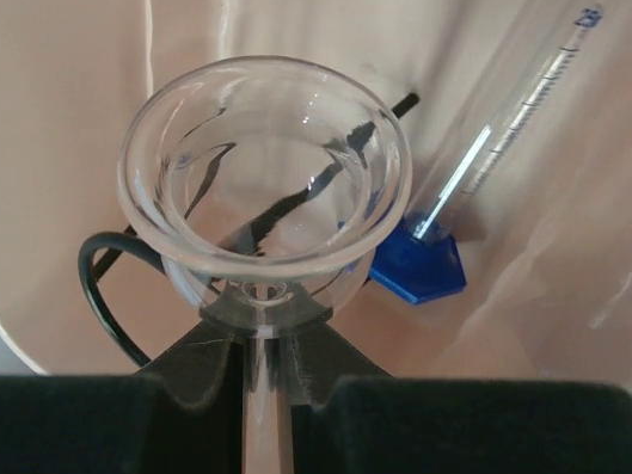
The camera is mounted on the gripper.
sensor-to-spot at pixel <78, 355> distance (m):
0.248
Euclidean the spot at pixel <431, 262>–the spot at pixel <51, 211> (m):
0.174
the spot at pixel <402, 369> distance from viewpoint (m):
0.271
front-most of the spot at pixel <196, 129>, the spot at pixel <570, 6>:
spot at pixel <196, 129>
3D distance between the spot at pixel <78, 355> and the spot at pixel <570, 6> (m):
0.253
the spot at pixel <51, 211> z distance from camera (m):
0.233
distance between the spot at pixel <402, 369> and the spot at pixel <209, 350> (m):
0.198
